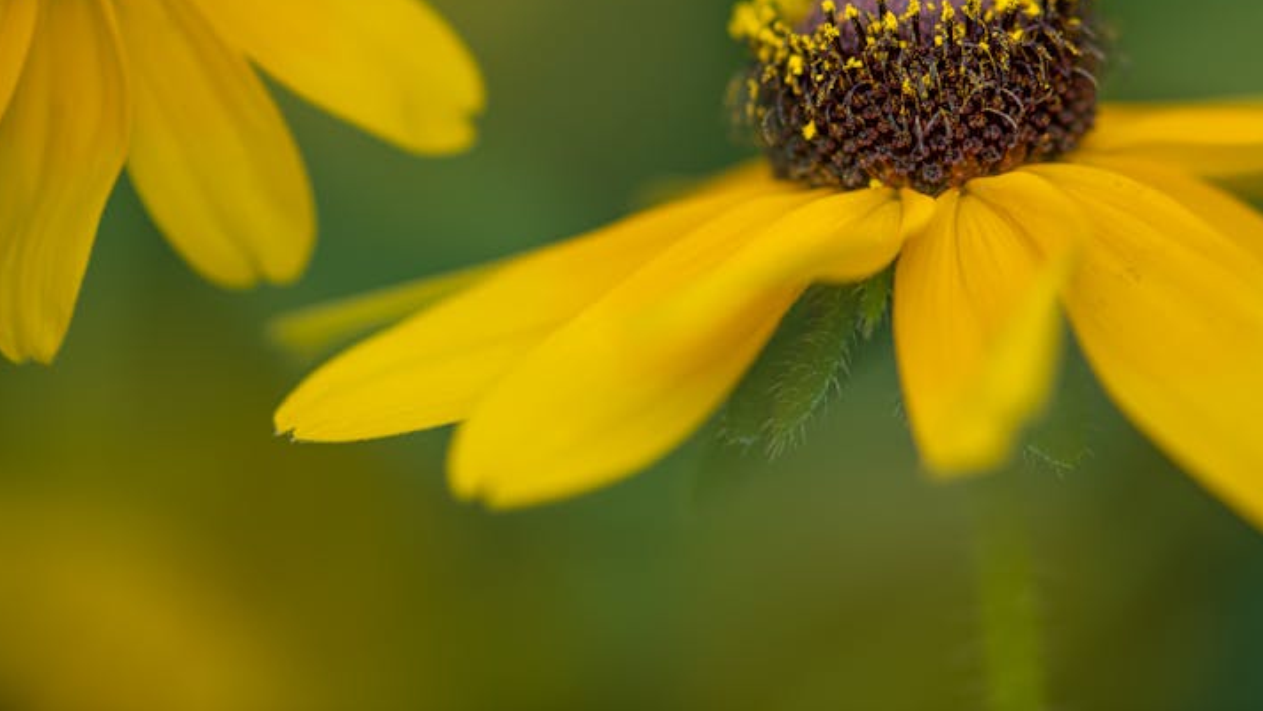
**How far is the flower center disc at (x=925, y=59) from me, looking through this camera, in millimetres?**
130

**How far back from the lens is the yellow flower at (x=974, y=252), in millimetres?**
121

